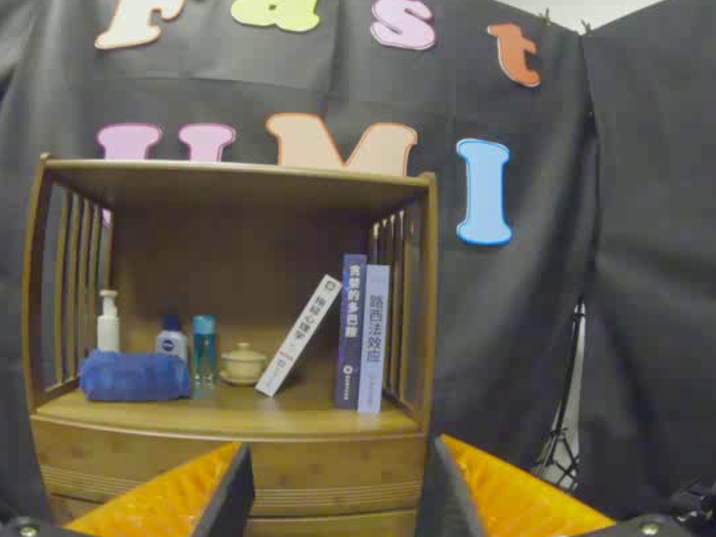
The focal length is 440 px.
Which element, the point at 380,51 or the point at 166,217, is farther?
the point at 380,51

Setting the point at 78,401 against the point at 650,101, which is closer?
the point at 78,401

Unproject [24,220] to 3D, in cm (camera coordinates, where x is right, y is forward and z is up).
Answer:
(-74.1, 76.3, 12.9)

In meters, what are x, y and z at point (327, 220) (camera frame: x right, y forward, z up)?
(-0.067, 0.951, 0.121)

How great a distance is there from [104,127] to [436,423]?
1.243m

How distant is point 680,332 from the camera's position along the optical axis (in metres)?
0.971

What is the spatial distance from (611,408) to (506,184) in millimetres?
891

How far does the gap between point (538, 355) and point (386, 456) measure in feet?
2.828

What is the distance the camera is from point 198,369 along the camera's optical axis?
815 millimetres

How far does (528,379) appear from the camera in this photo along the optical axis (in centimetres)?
125.6

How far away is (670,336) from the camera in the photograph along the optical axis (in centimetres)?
100.2

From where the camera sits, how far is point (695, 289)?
946 millimetres

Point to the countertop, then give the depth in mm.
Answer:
[232, 411], 627 mm

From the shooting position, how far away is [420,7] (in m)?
1.153

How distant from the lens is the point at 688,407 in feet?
2.966

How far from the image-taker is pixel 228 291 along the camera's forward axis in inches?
35.54

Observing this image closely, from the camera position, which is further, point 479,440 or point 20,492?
point 479,440

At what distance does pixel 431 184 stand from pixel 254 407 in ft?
1.651
